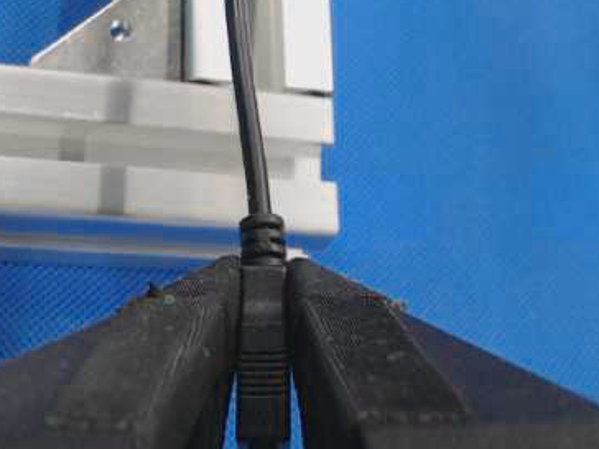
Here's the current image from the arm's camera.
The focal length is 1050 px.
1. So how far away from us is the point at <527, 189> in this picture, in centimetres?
approximately 24.4 cm
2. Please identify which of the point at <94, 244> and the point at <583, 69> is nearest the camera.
the point at <94, 244>
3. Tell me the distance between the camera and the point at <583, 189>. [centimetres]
approximately 24.9 cm
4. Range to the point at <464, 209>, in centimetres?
approximately 23.7 cm
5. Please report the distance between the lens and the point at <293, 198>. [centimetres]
approximately 18.5 cm
